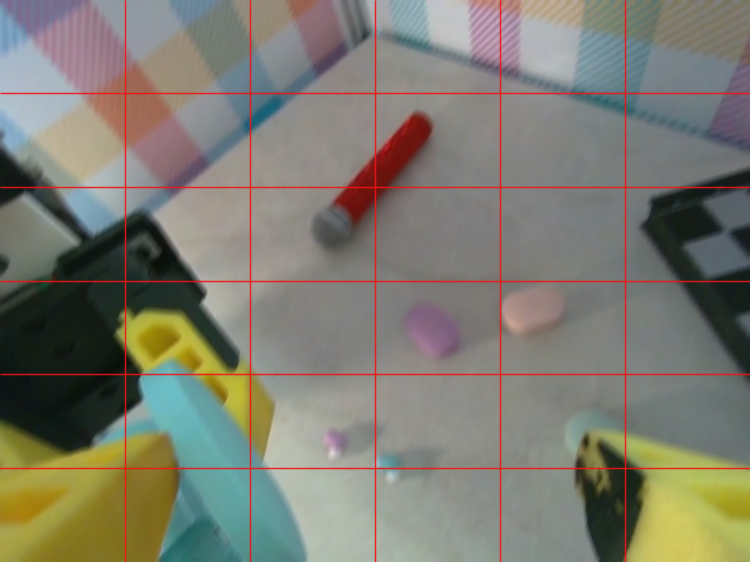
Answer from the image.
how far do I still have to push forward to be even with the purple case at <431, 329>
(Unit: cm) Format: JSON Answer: {"value_cm": 32.4}
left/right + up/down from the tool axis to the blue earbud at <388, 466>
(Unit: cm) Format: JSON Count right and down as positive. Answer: {"right_cm": 1.4, "down_cm": 25.9}
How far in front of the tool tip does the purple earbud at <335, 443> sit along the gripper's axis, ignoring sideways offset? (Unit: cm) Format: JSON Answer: {"value_cm": 25.7}
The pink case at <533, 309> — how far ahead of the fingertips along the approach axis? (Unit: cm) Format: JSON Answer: {"value_cm": 32.0}
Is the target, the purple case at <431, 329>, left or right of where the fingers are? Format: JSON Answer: {"value": "right"}
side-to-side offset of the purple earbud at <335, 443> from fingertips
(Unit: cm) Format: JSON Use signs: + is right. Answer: {"right_cm": -3.5}
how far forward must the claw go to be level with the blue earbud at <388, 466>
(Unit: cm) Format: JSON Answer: {"value_cm": 23.0}
